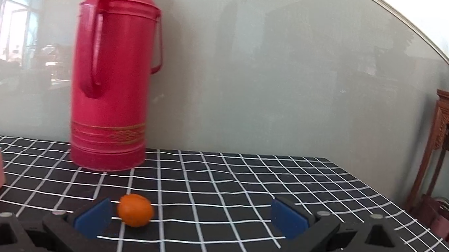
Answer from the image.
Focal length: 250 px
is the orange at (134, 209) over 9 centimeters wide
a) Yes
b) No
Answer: b
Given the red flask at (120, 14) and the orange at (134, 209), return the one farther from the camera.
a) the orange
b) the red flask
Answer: b
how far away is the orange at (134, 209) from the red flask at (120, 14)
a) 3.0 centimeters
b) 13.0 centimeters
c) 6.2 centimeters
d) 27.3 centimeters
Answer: d
